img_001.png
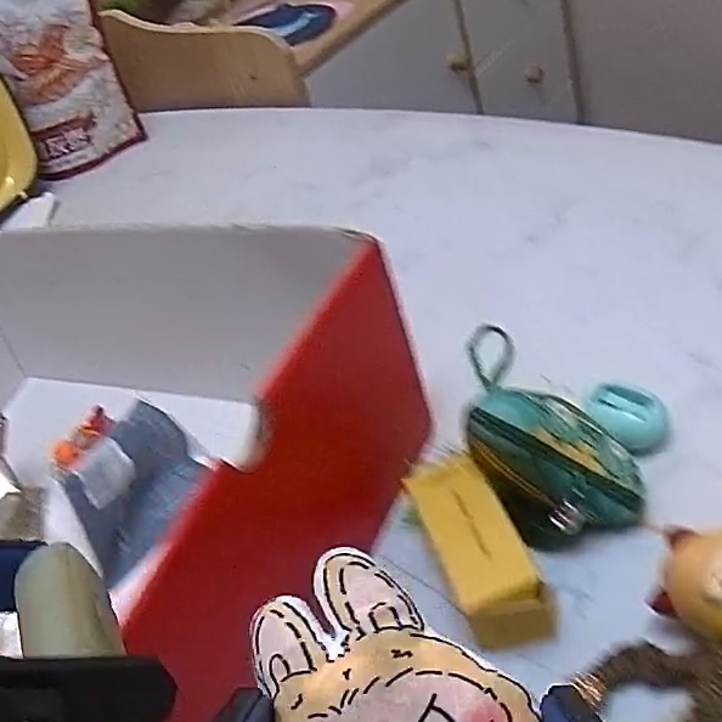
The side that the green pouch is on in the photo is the right.
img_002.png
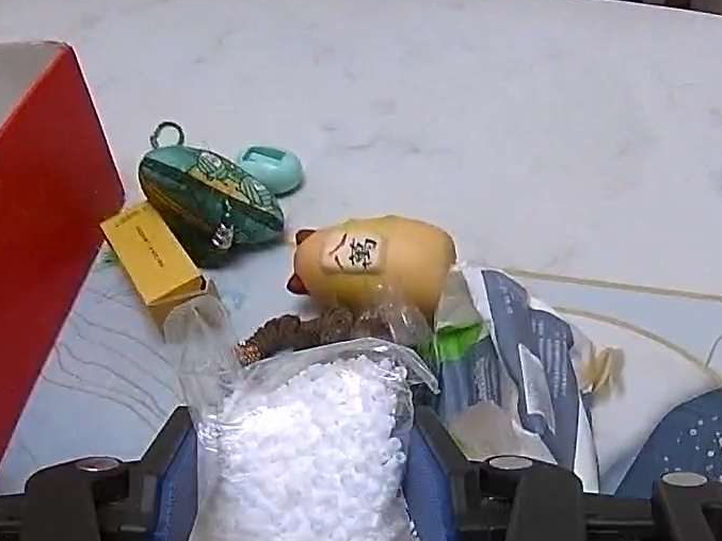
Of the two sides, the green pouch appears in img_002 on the left.
